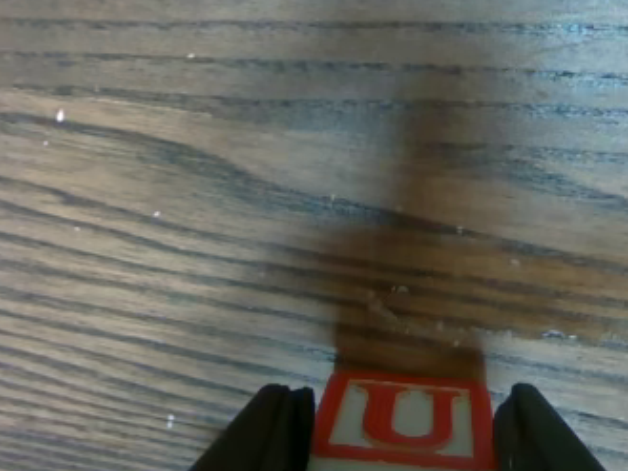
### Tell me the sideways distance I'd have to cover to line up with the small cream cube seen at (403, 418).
right by 0.4 cm

